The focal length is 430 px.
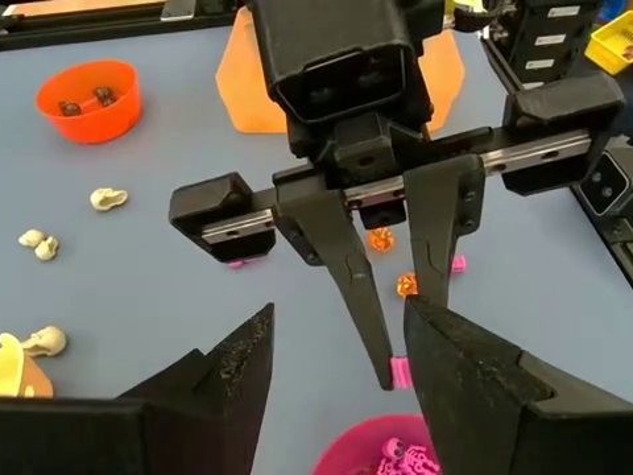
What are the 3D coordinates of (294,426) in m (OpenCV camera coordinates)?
(-0.015, 0.131, 0.292)

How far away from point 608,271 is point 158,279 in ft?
1.248

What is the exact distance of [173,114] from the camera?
51.5 centimetres

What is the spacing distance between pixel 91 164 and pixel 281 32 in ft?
1.316

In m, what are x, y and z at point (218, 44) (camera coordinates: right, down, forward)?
(-0.143, -0.281, 0.612)

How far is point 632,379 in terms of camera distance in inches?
12.24

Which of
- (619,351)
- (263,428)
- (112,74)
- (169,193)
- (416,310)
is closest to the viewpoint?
(416,310)

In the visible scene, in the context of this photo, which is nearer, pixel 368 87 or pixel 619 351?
pixel 368 87

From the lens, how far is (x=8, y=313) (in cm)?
34.9

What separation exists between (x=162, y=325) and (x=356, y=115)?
0.251 m

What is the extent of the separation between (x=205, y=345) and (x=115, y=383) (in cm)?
7.2

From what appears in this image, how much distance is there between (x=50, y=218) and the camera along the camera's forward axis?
1.364 ft

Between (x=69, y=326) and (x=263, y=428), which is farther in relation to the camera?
(x=69, y=326)

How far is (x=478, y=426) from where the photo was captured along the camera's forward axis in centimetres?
7.1

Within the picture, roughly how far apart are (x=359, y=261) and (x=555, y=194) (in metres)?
0.331

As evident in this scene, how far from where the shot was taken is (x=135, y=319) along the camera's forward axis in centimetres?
34.4

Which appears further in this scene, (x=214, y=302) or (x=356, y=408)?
(x=214, y=302)

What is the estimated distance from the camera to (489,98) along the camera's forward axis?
1.695 ft

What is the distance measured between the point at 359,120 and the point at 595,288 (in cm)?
29.0

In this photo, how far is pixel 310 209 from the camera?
0.562ft

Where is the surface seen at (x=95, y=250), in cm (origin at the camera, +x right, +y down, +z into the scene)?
(-20.9, 1.2, 38.9)

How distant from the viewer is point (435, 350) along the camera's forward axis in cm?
8.6

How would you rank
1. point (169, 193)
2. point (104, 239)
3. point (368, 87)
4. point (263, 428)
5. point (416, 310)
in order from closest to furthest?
point (416, 310), point (368, 87), point (263, 428), point (104, 239), point (169, 193)
